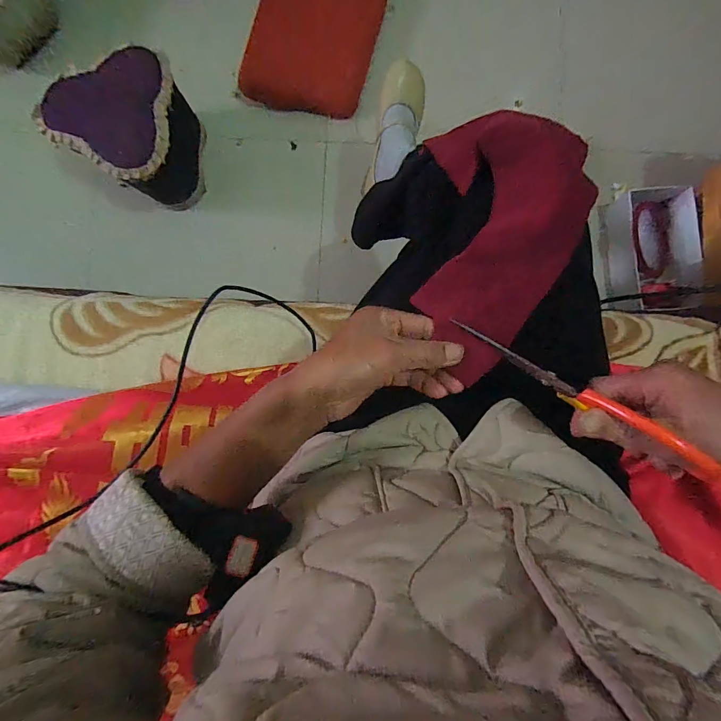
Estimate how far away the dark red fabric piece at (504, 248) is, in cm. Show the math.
Edge pixels: (497, 111), (474, 383)
Physical span ≈ 23.7 cm
Apparent span = √((497 - 474)² + (383 - 111)²) = 273 px
Focal length ≈ 400 px
Depth = focal length × physical span / apparent span = 400 × 23.7 / 273 = 34.7 cm
